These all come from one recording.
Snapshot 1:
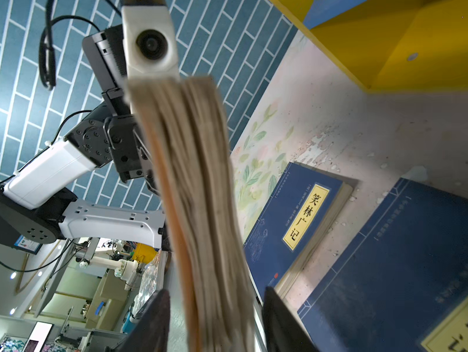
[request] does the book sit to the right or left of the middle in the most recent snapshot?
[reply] right
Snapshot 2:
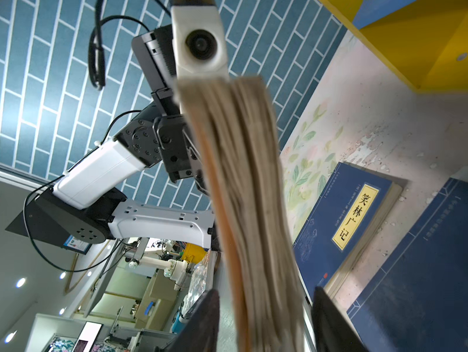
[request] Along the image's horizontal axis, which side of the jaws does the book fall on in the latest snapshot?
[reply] right
